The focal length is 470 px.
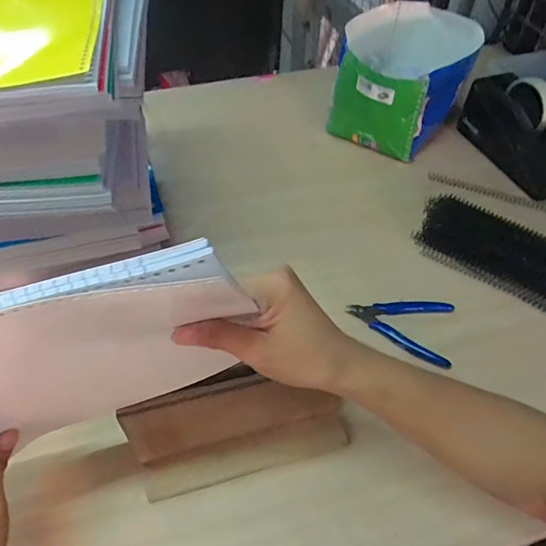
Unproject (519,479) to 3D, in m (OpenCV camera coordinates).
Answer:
(0.175, 0.147, 0.339)

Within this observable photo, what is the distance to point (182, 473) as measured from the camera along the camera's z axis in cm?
44.1

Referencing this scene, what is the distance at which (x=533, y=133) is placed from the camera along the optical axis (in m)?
0.716

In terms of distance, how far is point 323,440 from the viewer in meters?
0.461

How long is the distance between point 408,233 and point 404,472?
0.322m

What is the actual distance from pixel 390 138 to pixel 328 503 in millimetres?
548

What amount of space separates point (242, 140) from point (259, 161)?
1.99 inches

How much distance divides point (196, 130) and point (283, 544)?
2.133 ft

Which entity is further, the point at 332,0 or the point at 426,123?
the point at 332,0

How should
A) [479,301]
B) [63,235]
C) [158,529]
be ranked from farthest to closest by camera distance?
[479,301] → [63,235] → [158,529]

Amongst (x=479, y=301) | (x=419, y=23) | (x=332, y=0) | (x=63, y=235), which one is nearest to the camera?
(x=63, y=235)

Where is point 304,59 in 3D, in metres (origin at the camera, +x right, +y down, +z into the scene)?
(0.152, -1.031, 2.268)

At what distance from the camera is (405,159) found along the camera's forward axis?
2.516 ft

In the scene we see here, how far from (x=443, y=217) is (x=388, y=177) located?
0.399 ft

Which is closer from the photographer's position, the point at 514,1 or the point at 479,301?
the point at 479,301

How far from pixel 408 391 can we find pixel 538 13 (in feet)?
3.439

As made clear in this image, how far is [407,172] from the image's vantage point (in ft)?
2.485

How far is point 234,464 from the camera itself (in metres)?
0.448

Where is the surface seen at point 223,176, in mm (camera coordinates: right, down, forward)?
(-83, -163, 794)

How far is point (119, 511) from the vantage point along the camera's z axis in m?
0.421

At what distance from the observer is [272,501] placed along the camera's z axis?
0.437 meters

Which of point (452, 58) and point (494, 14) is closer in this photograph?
point (452, 58)

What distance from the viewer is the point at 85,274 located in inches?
7.37
